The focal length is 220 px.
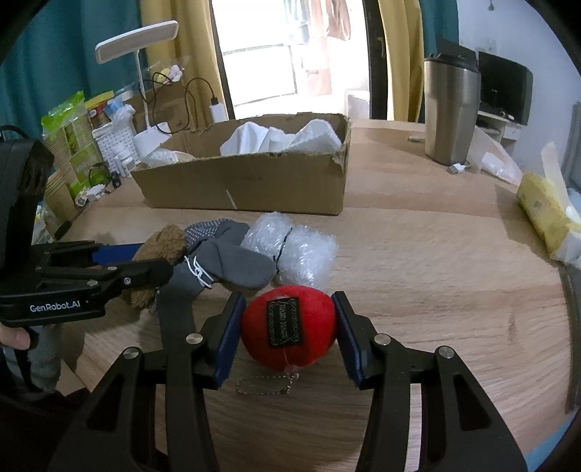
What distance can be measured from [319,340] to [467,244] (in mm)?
168

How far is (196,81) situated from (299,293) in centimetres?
68.3

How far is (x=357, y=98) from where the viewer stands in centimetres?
202.8

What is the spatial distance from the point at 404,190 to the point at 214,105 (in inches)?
15.85

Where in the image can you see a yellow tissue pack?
(544, 214)

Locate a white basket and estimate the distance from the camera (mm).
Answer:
(116, 145), 387 mm

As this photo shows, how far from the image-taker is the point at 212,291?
0.548 ft

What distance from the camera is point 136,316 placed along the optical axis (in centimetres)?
15.6

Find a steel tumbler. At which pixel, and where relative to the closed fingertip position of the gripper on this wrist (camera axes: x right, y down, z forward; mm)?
(450, 112), offset (217, -203, 75)

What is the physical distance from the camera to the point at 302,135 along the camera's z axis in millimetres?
157

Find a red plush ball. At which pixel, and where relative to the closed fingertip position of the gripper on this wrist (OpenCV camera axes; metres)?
(288, 326), offset (0.000, 0.004, -0.032)

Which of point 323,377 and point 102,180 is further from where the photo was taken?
point 102,180

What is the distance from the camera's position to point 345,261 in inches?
6.71

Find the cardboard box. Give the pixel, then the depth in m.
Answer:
(254, 181), 0.199 m

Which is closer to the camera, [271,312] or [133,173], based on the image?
[271,312]

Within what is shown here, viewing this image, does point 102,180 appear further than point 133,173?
Yes

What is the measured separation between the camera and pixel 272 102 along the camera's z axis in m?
2.119

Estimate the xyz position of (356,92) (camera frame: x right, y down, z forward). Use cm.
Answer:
(78.8, -165.2, 207.4)

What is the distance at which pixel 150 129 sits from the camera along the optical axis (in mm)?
416

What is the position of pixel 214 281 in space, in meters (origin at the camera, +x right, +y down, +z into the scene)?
(-0.057, 0.035, 0.167)

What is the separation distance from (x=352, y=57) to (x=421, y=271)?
2.621 meters

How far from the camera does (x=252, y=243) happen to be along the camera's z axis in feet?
0.493

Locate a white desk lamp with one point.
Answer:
[137,43]
